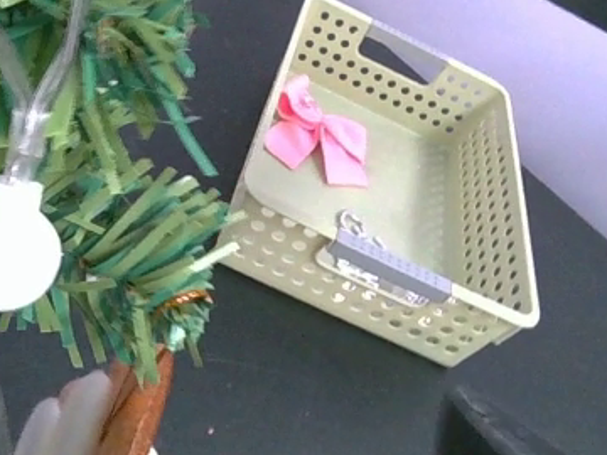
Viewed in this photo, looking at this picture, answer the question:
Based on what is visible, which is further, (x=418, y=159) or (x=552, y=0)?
(x=418, y=159)

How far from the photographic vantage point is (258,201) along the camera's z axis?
0.396 m

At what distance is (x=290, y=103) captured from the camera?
57.9cm

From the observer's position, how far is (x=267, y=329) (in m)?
0.442

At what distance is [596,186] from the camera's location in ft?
2.494

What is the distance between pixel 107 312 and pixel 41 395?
254 millimetres

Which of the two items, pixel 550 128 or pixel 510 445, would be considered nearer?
pixel 510 445

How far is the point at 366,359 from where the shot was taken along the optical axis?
46.6 cm

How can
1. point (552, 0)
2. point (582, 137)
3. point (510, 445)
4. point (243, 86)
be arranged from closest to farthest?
point (510, 445) < point (552, 0) < point (243, 86) < point (582, 137)

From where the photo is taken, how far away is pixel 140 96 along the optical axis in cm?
9.9

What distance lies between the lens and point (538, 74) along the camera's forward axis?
2.474 ft

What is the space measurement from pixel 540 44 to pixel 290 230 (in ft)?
1.522

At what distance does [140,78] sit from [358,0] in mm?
808

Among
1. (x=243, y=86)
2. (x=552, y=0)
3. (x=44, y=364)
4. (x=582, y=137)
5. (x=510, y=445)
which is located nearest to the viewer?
(x=510, y=445)

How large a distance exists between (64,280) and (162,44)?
0.047 m

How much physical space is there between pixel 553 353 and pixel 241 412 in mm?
291

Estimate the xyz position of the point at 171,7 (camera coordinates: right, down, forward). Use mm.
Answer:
(-20, -33, 97)

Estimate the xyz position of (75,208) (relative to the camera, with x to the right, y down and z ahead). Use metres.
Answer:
(-0.039, -0.003, 0.110)

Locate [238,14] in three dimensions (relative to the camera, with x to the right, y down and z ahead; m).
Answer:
(-0.069, -0.224, 0.685)

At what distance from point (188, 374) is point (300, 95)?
0.294 m

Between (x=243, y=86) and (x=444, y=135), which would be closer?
(x=243, y=86)

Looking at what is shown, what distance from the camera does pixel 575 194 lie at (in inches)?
30.57

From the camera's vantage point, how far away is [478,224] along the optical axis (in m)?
0.559
